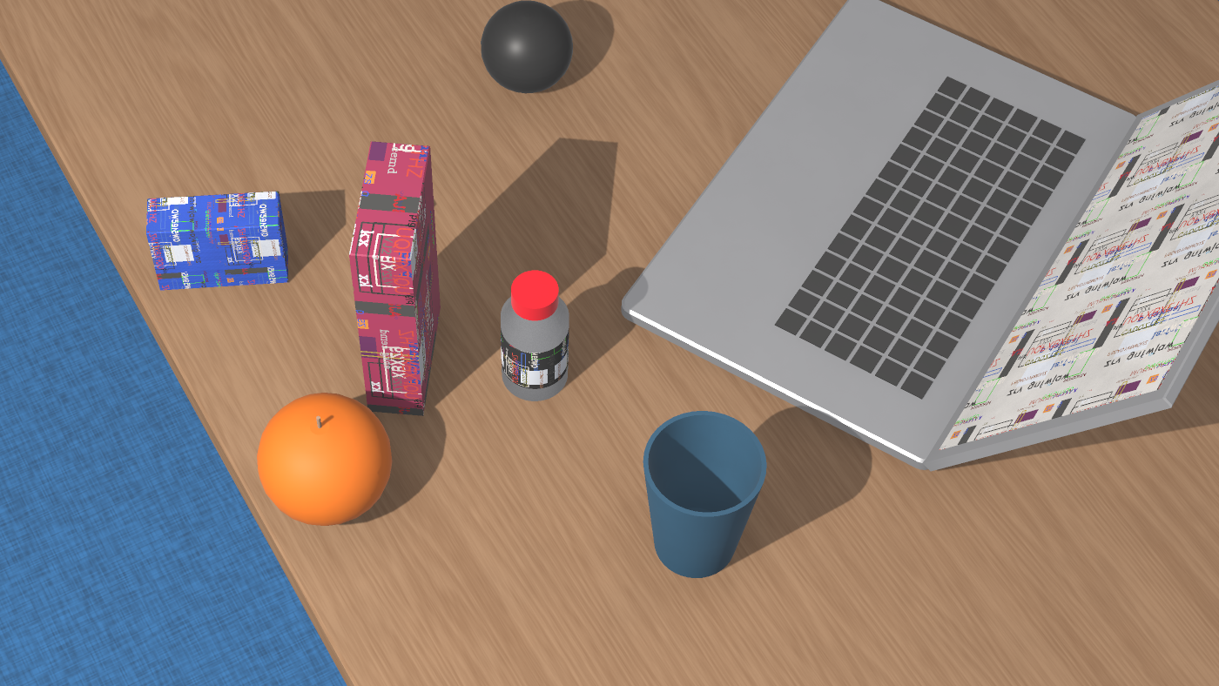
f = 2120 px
In this image, the depth of the bottle at (535, 338) is roughly 1.34 m.
Along the camera's viewing axis, the box at (396, 277) is 1.26 m out.
From the look of it, the ball at (527, 46) is 1.50 m from the camera.
In this image, the depth of the cup at (701, 480) is roughly 1.33 m.
Comparing pixel (1170, 635) with pixel (106, 275), the nearer to the camera is pixel (1170, 635).
Pixel (727, 325) is at a depth of 1.43 m.
From the look of it, pixel (779, 250) is 1.46 m from the camera.
Looking through the camera, pixel (1036, 188) is about 1.50 m away.
